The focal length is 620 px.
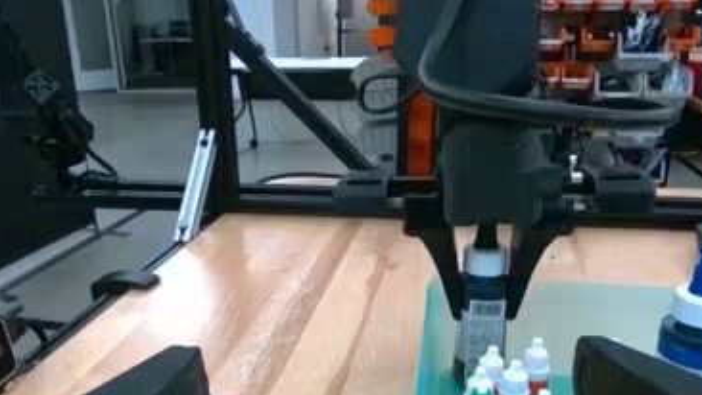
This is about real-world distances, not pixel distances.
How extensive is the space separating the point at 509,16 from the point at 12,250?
281.8 centimetres

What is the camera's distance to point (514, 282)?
381mm

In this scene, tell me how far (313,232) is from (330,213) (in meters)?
0.066

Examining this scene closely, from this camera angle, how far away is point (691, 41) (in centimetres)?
199.0

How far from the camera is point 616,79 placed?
2.058m

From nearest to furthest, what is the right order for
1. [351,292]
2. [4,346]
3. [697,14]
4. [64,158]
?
[4,346], [351,292], [64,158], [697,14]

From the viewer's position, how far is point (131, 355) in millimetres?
455

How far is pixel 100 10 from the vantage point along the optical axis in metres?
4.610

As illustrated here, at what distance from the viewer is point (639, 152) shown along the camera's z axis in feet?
7.008

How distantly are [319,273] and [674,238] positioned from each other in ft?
1.280

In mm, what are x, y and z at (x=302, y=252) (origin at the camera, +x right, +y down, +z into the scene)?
(-53, 59, 662)

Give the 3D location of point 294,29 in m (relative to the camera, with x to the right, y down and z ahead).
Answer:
(-0.408, -1.182, 4.540)

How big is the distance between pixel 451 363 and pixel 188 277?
28.3cm

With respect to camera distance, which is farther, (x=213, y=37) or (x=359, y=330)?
(x=213, y=37)

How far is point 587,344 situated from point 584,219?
0.667 m

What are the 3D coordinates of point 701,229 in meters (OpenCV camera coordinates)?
(0.353, 0.033, 0.636)

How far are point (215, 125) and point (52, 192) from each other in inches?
10.57

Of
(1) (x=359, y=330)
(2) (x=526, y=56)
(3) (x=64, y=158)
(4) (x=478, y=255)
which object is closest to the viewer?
(2) (x=526, y=56)

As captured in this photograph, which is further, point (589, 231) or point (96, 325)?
point (589, 231)

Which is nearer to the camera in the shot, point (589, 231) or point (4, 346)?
point (4, 346)

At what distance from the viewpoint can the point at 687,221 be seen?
2.331ft

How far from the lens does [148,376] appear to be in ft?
0.275

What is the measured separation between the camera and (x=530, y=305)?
1.721 feet
